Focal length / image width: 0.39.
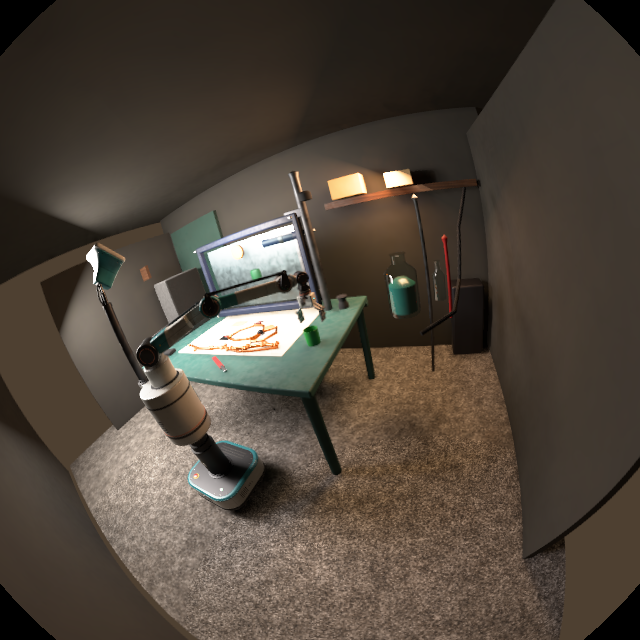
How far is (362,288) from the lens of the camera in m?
2.45

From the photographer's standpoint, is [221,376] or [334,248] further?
[334,248]

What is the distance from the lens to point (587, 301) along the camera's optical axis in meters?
0.47

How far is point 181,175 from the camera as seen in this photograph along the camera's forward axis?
68.56 inches

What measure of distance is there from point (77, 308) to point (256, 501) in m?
2.76

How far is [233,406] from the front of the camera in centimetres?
232.0

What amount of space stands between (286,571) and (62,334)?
9.961 feet

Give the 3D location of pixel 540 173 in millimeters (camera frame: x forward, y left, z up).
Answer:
(600, -892, 593)

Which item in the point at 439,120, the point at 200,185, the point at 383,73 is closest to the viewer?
the point at 383,73

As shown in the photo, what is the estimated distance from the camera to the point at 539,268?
2.745 feet

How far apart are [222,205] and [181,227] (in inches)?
34.84

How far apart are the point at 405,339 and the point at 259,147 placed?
2349 millimetres

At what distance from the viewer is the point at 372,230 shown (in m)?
2.15

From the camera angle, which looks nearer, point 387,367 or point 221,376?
point 221,376

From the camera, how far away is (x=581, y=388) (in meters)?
0.49

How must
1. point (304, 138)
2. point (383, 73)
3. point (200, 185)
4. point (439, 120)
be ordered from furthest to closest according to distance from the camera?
1. point (200, 185)
2. point (304, 138)
3. point (439, 120)
4. point (383, 73)

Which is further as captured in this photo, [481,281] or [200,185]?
[200,185]

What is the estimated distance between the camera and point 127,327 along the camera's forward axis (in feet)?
8.27

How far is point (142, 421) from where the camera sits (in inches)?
90.95

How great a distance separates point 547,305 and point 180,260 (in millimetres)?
3974

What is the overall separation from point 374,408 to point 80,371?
10.386 feet

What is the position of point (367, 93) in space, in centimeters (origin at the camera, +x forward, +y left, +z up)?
(112.5, -30.7, 146.5)

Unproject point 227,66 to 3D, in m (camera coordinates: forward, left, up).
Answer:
(0.601, 0.386, 1.058)
